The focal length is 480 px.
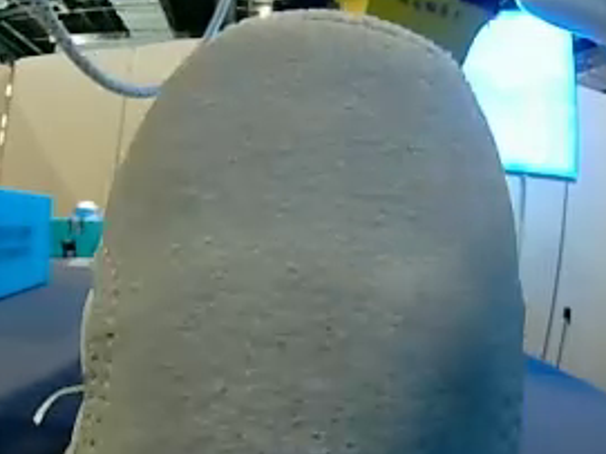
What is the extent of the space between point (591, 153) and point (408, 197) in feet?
9.070

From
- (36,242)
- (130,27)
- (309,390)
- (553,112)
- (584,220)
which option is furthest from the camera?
(130,27)

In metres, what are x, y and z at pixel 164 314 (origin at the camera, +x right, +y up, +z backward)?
(-0.021, -0.013, -0.067)

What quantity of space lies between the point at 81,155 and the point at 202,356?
2669mm

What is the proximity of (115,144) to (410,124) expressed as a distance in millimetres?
2573

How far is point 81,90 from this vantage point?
7.943 ft

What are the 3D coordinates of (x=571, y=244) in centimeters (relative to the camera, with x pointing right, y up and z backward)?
(145.0, -3.5, -227.2)

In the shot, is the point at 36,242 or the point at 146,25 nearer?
the point at 36,242

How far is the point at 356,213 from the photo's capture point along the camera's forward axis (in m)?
0.071

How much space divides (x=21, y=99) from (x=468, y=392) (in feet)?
10.030

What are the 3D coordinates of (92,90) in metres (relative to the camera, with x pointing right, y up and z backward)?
(-1.152, 0.814, -2.415)

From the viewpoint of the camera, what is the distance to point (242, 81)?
0.248ft

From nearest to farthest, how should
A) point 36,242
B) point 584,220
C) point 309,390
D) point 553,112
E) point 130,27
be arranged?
1. point 309,390
2. point 36,242
3. point 553,112
4. point 584,220
5. point 130,27

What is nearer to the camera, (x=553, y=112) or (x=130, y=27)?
(x=553, y=112)

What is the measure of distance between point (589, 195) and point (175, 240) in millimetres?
2732

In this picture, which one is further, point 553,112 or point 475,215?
point 553,112

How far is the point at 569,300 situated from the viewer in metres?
2.262

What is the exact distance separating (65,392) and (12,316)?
0.240 metres

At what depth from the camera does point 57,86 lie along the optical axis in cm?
243.4

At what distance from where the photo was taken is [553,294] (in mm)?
2272

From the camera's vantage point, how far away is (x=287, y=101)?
75 mm

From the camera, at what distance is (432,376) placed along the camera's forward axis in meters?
0.066

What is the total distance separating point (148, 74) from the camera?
2396 mm
